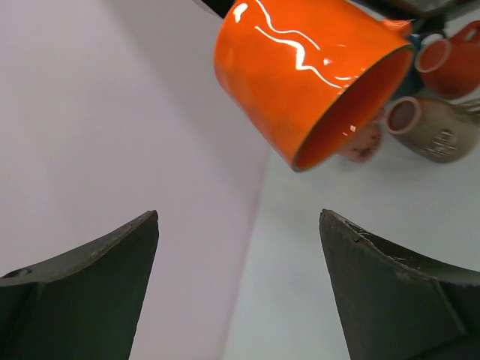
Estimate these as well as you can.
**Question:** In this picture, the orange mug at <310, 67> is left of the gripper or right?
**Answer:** right

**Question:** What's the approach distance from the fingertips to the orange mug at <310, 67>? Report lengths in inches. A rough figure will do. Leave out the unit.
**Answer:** 2

